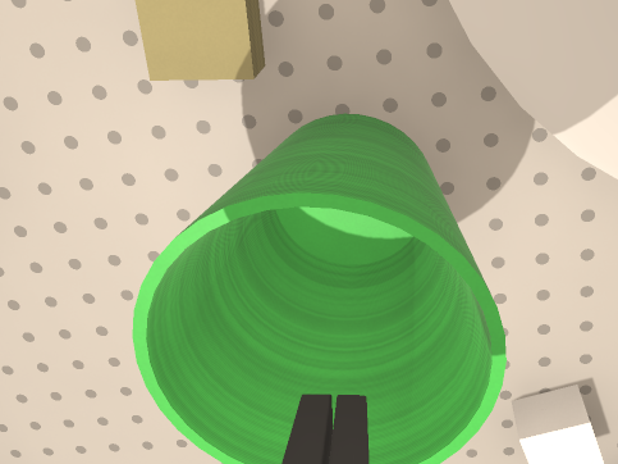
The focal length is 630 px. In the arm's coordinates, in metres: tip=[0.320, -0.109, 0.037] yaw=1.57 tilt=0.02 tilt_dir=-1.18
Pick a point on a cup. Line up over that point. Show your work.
Cup: pixel (324, 306)
Spot straight below the gripper: (366, 196)
Error right in the image ≈ -0.012 m
Error up in the image ≈ -0.029 m
Image right, in the arm's axes = (cos(yaw), sin(yaw)) = (cos(1.57), sin(1.57)) = (0.001, 1.000)
Image up, in the arm's axes = (-sin(yaw), cos(yaw)) = (-1.000, 0.001)
Move = error right × image right + error up × image up = -0.012 × (0.001, 1.000) + (-0.029) × (-1.000, 0.001) = (0.029, -0.012) m
Target = tip + move = (0.320, -0.109) + (0.029, -0.012) = (0.349, -0.121) m
Length of the move = √(0.029² + (-0.012)²) = 0.031 m
Lined up already (within 0.02 m)? 0.031 ≥ 0.02, so no
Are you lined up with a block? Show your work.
Block: pixel (200, 22)
Spot straight below the gripper: (366, 196)
Error right in the image ≈ -0.045 m
Error up in the image ≈ 0.057 m
Image right, in the arm's axes = (cos(yaw), sin(yaw)) = (cos(1.57), sin(1.57)) = (0.001, 1.000)
Image up, in the arm's axes = (-sin(yaw), cos(yaw)) = (-1.000, 0.001)
Move = error right × image right + error up × image up = -0.045 × (0.001, 1.000) + 0.057 × (-1.000, 0.001) = (-0.057, -0.045) m
Target = tip + move = (0.320, -0.109) + (-0.057, -0.045) = (0.263, -0.154) m
Length of the move = √((-0.057)² + (-0.045)²) = 0.073 m
Lined up (within 0.02 m)? 0.073 ≥ 0.02, so no
